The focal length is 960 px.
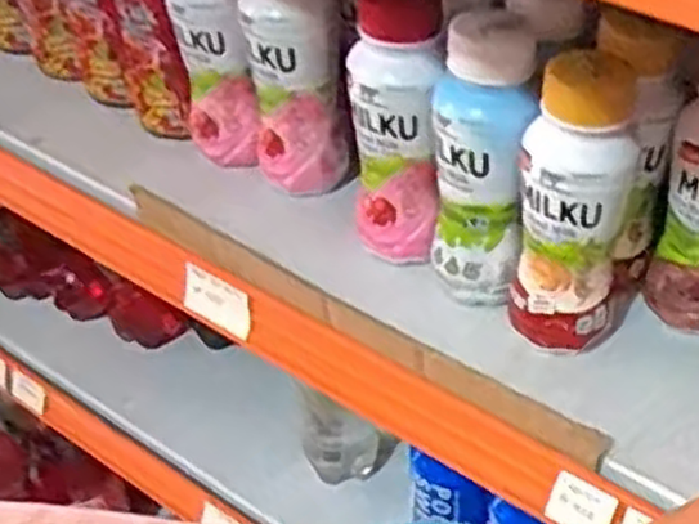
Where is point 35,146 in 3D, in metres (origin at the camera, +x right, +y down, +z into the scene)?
(-0.193, -0.069, 0.650)

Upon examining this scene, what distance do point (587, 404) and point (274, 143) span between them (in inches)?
9.63

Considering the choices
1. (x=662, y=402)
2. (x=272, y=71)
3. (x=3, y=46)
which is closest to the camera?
(x=662, y=402)

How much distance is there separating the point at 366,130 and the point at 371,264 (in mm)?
81

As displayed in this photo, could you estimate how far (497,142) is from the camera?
1.490 feet

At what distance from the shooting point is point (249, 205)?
2.084 ft

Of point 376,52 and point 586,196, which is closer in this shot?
point 586,196

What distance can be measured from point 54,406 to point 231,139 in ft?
1.188

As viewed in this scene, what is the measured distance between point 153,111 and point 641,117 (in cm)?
33.7

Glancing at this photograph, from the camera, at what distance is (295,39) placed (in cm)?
54.2

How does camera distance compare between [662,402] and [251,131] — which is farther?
[251,131]

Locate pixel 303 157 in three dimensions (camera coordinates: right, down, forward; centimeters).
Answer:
(-2.5, -6.0, 59.2)

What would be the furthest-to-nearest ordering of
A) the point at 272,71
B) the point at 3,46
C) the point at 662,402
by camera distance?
the point at 3,46, the point at 272,71, the point at 662,402

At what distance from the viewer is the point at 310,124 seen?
1.895 feet

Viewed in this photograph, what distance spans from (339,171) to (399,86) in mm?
129

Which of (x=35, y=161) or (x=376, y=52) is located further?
(x=35, y=161)

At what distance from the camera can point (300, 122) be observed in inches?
22.72

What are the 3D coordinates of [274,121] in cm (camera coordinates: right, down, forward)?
(-4.0, -7.8, 57.8)

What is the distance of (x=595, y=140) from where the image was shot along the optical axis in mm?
412

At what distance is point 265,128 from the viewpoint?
0.585 metres

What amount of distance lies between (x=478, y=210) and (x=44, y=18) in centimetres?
38.8

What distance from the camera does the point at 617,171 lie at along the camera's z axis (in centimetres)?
42.0

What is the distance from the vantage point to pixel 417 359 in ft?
1.563
